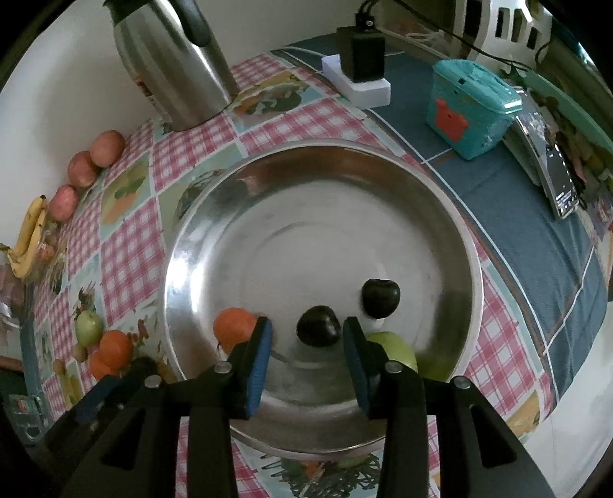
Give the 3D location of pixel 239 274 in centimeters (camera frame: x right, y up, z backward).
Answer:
(-5.2, -0.9, -18.3)

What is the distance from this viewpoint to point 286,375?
154 millimetres

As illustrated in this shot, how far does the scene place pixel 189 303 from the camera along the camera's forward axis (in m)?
0.170

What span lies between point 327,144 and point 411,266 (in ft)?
0.371

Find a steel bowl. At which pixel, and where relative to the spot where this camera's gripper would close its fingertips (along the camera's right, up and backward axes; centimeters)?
[452,237], offset (9.8, 5.4, -0.6)

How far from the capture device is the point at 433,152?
0.187 m

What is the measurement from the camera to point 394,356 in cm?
11.6

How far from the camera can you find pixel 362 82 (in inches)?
7.72

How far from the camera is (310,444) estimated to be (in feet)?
0.373

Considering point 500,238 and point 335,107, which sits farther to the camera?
point 335,107

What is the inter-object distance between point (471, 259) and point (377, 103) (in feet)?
0.657

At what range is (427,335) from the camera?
0.460 feet

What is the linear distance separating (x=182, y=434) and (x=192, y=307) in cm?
12.3

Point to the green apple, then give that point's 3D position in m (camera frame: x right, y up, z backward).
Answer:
[395, 346], at (0.051, -0.047, -0.120)

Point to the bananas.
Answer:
[27, 237]

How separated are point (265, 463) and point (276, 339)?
0.347 ft

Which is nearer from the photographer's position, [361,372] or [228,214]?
[361,372]

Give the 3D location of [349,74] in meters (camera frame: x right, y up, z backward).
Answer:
(0.048, 0.207, -0.193)

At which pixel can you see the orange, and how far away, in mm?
[235,330], 141 mm

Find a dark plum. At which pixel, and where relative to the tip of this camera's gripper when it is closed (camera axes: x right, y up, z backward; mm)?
[319, 326], offset (8, -3, -12)

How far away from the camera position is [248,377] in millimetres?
73

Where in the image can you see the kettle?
[172, 65]
